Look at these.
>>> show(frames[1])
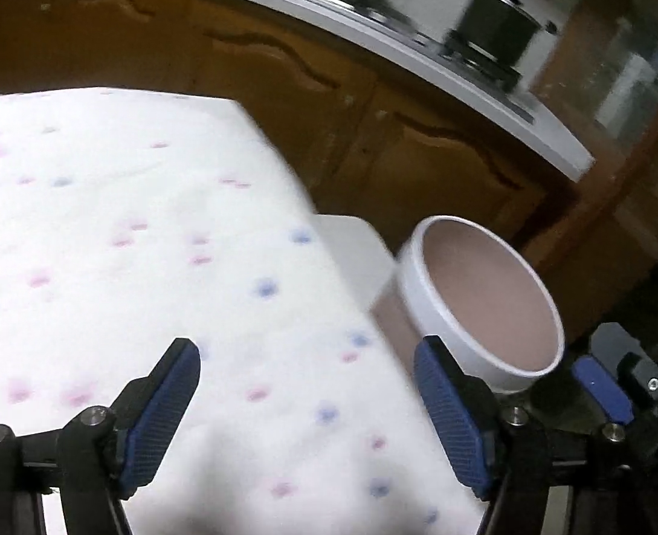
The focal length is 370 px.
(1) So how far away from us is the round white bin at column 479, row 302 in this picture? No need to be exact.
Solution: 46cm.
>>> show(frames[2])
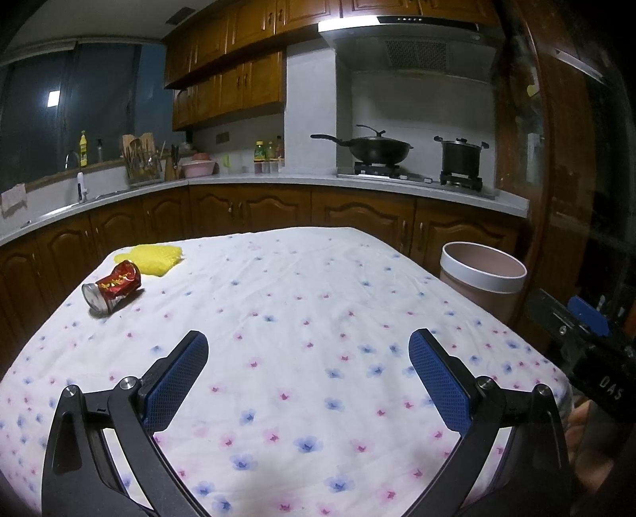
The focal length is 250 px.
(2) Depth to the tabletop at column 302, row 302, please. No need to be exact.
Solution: 32cm.
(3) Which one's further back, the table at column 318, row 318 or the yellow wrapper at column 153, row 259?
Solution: The yellow wrapper.
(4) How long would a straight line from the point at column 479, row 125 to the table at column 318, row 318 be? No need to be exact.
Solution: 148cm.
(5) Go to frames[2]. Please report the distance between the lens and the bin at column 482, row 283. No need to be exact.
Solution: 35cm.
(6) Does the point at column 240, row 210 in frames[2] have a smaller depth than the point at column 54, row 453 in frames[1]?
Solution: No.
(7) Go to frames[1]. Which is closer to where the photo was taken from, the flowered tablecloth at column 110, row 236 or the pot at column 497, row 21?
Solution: The flowered tablecloth.
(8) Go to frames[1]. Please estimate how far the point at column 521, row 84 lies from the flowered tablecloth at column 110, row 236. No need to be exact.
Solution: 129cm.
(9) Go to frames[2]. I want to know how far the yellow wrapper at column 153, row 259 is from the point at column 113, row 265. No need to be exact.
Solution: 13cm.
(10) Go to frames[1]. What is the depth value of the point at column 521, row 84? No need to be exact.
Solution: 104cm.
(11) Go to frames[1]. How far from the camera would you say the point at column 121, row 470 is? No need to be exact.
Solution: 6cm.
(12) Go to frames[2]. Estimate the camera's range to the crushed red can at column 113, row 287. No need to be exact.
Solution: 27cm.
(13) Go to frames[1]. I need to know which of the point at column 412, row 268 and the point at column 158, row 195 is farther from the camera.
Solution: The point at column 412, row 268.
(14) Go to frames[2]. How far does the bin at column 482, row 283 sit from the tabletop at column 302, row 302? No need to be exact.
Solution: 31cm.
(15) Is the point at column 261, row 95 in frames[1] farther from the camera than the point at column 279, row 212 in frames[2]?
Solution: No.
